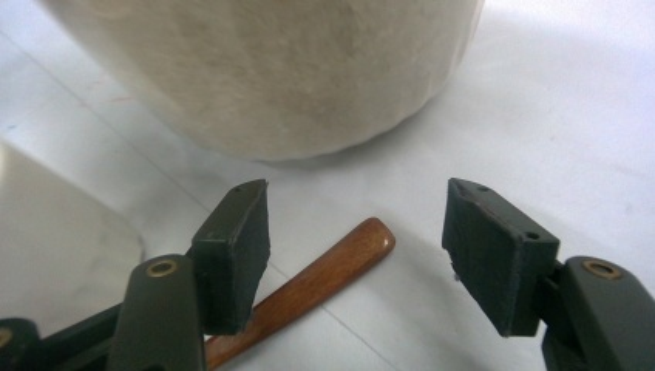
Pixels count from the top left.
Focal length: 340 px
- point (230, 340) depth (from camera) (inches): 5
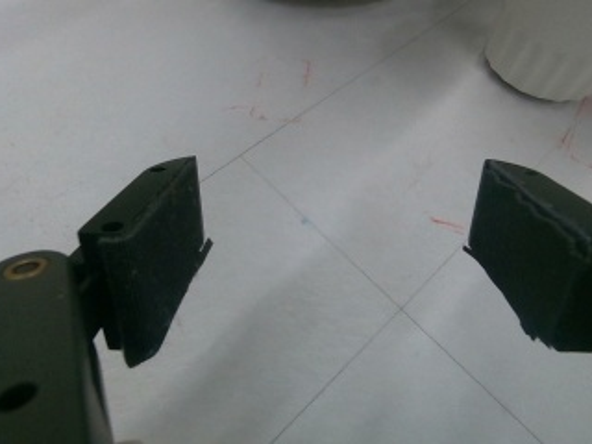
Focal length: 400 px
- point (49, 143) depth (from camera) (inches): 7
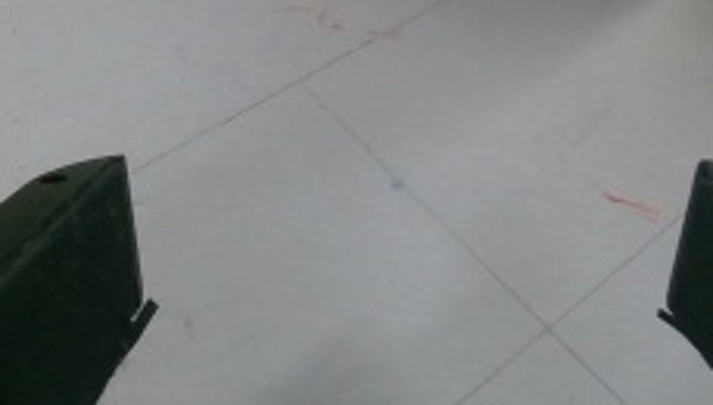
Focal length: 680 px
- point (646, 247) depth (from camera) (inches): 6
